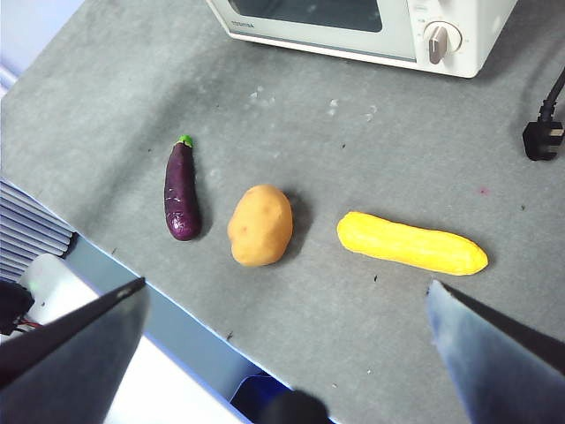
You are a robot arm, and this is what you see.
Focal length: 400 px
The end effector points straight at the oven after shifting 8.7 centimeters right and 10.1 centimeters up.
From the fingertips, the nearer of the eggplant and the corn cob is the corn cob.
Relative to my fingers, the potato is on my left.
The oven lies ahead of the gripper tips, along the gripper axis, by 34.9 centimeters.
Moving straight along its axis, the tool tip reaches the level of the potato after 24.7 centimeters.
